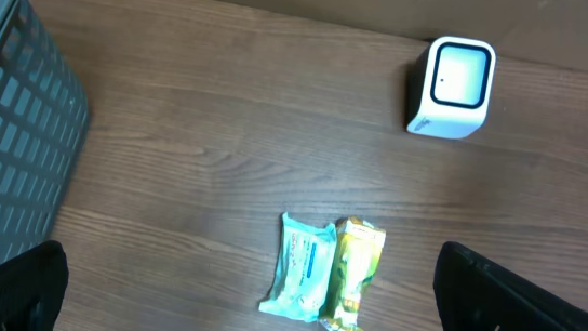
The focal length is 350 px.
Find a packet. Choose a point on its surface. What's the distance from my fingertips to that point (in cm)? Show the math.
Where the fingertips would meet: pixel (241, 262), depth ≈ 9.5 cm
Packet: pixel (294, 300), depth ≈ 43.0 cm
Ahead = object depth − fingertip depth = 43.0 − 9.5 = 33.5 cm
Right of the fingertips ≈ 6.1 cm
Down from the fingertips ≈ 16.5 cm
Straight-line distance = √(ahead² + right² + down²) = √(33.5² + 6.1² + 16.5²) = 37.8 cm
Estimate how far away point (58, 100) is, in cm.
40.1
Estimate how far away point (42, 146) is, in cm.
38.6
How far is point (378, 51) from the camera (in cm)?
56.6
